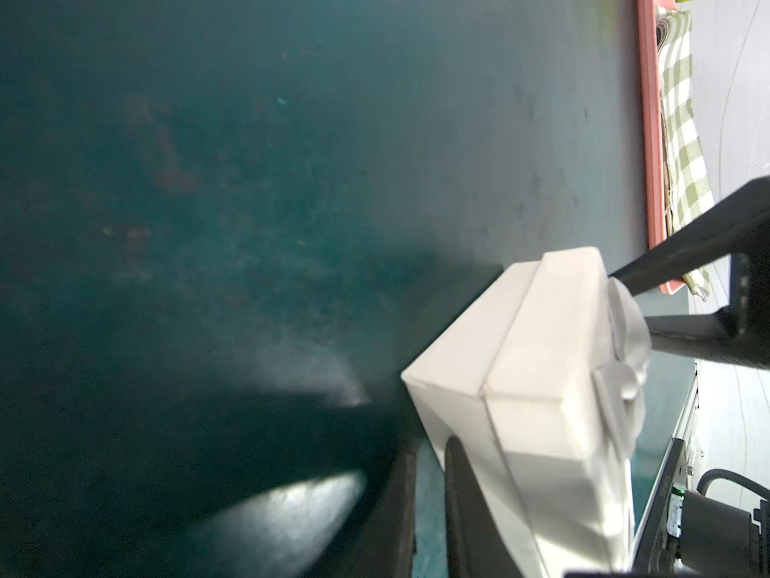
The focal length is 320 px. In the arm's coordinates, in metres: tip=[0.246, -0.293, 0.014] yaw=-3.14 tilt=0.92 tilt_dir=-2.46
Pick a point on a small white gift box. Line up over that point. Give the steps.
Small white gift box: at (526, 382)
Going straight down, the gripper lands at: (425, 459)
Error right in the image ≈ 0.000 m
Error up in the image ≈ 0.027 m
Image right, in the arm's axes = (cos(yaw), sin(yaw)) = (cos(-3.14), sin(-3.14)) = (-1.000, -0.002)
Image up, in the arm's axes = (-sin(yaw), cos(yaw)) = (0.002, -1.000)
Move = error right * image right + error up * image up = 0.000 * (-1.000, -0.002) + 0.027 * (0.002, -1.000) = (0.000, -0.027) m
Target = tip + move = (0.246, -0.293) + (0.000, -0.027) = (0.246, -0.320) m
Length of the move = sqrt(0.000^2 + (-0.027)^2) = 0.027 m
Lined up to begin with (within 0.02 m)? 0.027 >= 0.02, so no
